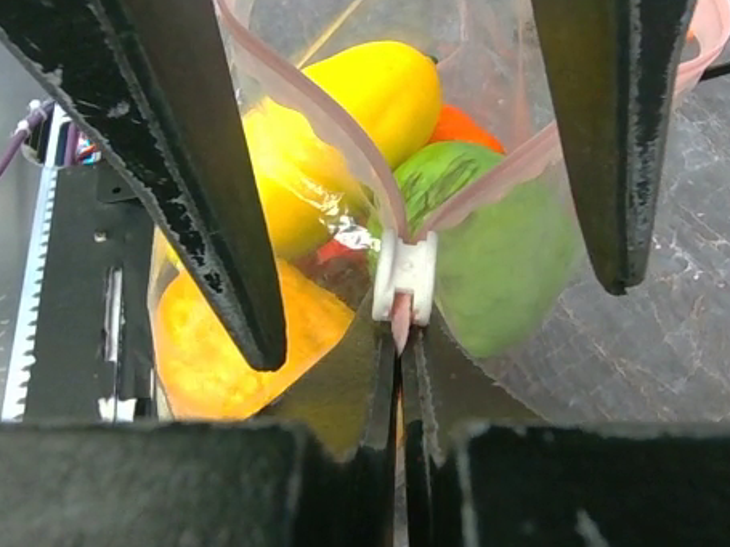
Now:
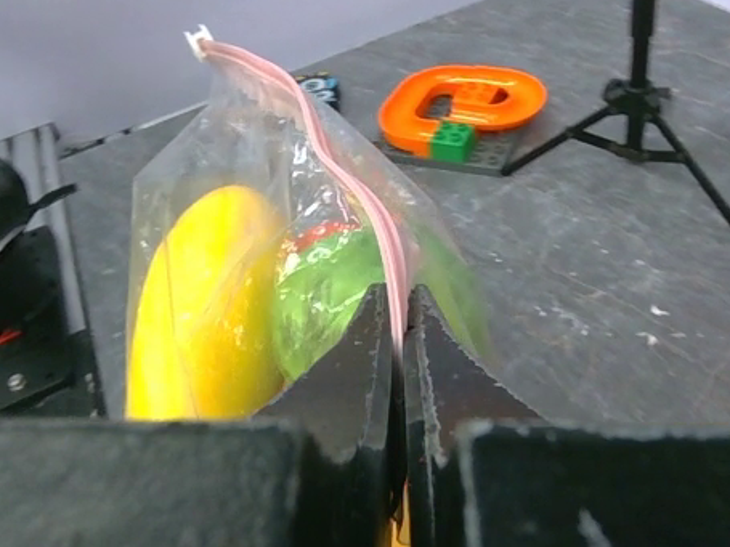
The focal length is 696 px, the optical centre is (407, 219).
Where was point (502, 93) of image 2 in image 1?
hidden
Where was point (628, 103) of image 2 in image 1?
out of view
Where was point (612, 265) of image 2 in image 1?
out of view
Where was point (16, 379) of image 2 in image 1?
[142, 176]
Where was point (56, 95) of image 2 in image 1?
out of view
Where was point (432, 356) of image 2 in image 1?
on the gripper
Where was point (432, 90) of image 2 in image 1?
out of view
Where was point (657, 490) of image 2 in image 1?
on the gripper
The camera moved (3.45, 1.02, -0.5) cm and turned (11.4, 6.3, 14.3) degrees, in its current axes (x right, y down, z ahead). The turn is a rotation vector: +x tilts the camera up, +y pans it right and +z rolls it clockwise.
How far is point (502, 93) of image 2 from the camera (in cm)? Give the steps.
Same point in image 1: hidden, so can't triangulate
Depth by eye ≈ 64.4 cm
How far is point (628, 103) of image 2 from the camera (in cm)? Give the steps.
Same point in image 1: out of view, so can't triangulate
Depth by eye ≈ 53.4 cm
